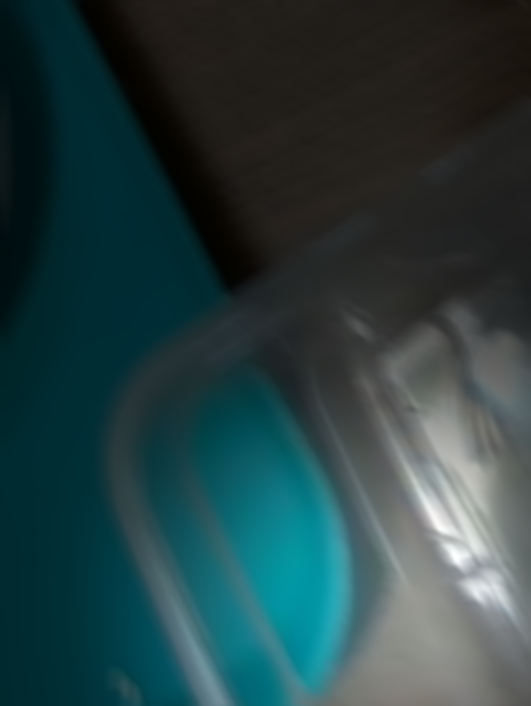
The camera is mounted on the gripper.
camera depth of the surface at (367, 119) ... 256 millimeters
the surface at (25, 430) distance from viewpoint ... 299 millimeters
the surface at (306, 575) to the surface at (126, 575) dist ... 49 millimeters
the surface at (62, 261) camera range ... 288 millimeters
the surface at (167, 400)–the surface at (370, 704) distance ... 133 millimeters
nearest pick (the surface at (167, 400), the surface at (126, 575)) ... The surface at (167, 400)
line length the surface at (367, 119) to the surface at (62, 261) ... 88 millimeters
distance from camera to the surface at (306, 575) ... 271 millimeters
